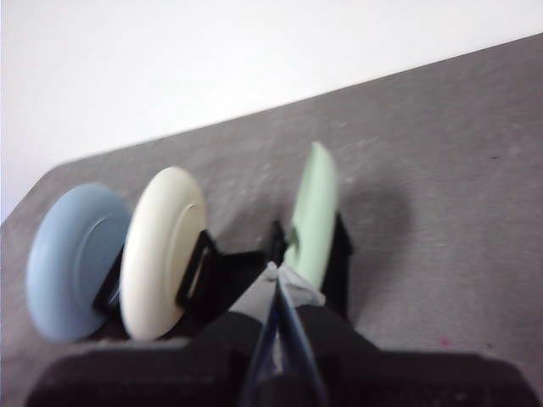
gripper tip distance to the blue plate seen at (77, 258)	0.389 metres
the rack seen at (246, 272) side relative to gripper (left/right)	left
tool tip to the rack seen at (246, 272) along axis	0.326 metres
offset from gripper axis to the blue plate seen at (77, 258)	0.231 metres left, then 0.148 metres down
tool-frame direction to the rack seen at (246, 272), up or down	down
